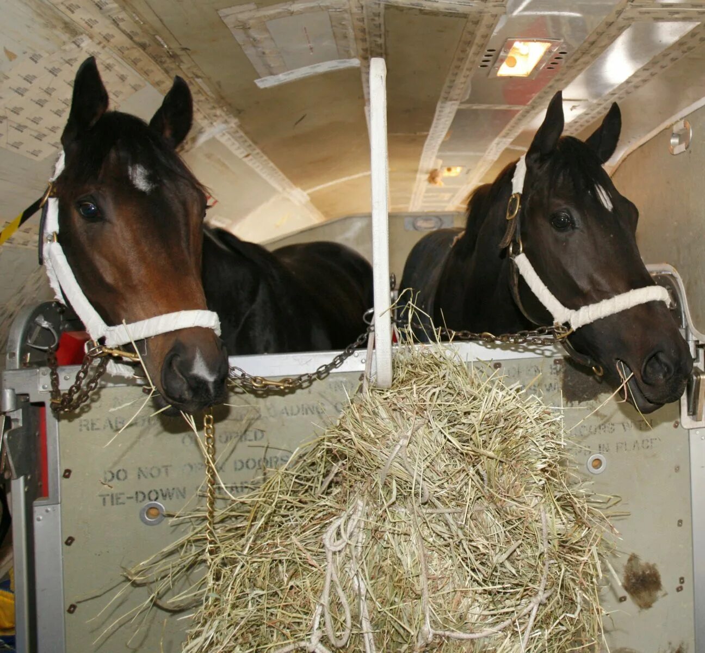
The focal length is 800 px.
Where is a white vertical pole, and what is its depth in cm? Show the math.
Pixel: (381, 216)
Edges: (378, 57), (383, 385)
Apparent size = sqrt((383 - 378)^2 + (385 - 57)^2) = 328 px
Real size: about 84.0 cm
Depth = focal length * real size / apparent size = 800 * 84.0 / 328 = 204.9 cm
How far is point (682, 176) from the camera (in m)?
2.942
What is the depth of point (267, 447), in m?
2.422
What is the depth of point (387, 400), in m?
2.069
